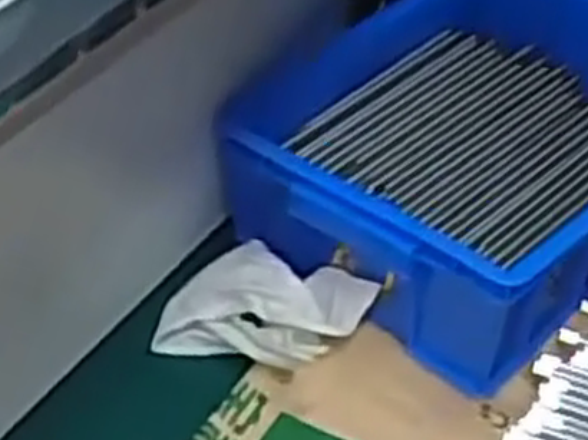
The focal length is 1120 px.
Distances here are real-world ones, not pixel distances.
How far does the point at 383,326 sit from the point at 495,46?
261mm

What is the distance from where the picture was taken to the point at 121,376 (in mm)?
798

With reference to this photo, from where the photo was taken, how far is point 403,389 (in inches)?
31.21

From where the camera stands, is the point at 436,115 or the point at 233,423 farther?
the point at 436,115

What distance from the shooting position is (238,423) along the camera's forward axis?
2.498 feet

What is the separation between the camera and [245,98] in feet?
2.807

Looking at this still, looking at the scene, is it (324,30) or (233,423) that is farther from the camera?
(324,30)

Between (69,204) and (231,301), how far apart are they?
0.502 ft

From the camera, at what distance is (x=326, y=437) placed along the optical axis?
75.4cm

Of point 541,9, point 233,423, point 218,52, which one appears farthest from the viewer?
point 541,9

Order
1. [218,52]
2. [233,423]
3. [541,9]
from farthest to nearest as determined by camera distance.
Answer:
[541,9]
[218,52]
[233,423]

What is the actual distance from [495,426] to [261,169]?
0.253m

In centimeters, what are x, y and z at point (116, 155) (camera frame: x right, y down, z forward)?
(-13.5, -4.9, 86.0)

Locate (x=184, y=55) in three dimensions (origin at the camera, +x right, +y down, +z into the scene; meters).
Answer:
(-0.080, -0.119, 0.821)

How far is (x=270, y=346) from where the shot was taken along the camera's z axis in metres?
0.798

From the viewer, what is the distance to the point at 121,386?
794 mm

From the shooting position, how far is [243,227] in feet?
3.016

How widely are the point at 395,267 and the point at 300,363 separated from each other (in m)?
0.097

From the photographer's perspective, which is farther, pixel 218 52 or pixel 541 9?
pixel 541 9

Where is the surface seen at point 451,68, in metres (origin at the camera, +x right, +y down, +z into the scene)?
(0.127, -0.122, 0.908)

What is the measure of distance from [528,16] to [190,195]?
31.6 centimetres

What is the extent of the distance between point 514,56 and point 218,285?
310 mm

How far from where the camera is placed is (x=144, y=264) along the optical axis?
91.0cm
